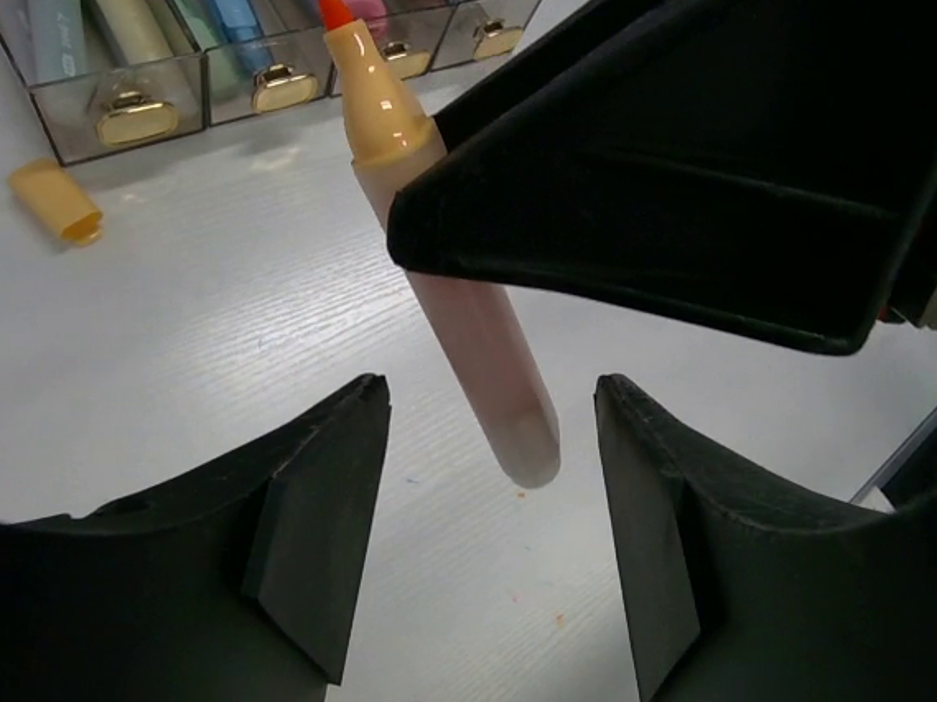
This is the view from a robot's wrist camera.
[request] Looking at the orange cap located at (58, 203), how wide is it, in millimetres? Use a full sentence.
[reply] Side to side, the width of the orange cap located at (58, 203) is about 25 millimetres.
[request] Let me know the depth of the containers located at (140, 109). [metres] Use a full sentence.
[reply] The containers located at (140, 109) lies at roughly 0.316 metres from the camera.
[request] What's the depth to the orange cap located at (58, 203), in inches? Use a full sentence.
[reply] The orange cap located at (58, 203) appears at a camera distance of 12.3 inches.
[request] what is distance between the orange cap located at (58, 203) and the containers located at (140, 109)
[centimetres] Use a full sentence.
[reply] A string stretched from the orange cap located at (58, 203) to the containers located at (140, 109) would measure 6.1 centimetres.
